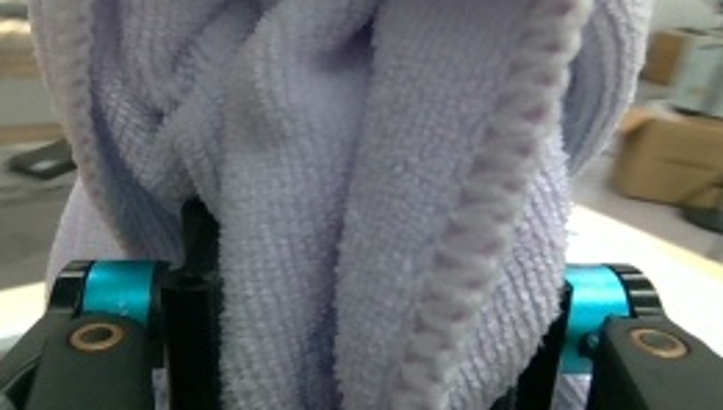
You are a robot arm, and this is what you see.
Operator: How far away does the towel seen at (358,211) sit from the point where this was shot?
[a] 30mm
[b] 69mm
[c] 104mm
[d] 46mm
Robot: b
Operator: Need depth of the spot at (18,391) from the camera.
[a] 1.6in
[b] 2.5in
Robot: b
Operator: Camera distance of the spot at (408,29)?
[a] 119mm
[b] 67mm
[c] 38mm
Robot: b
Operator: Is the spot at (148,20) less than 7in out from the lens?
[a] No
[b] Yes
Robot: b
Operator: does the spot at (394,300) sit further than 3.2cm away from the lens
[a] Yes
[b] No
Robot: a
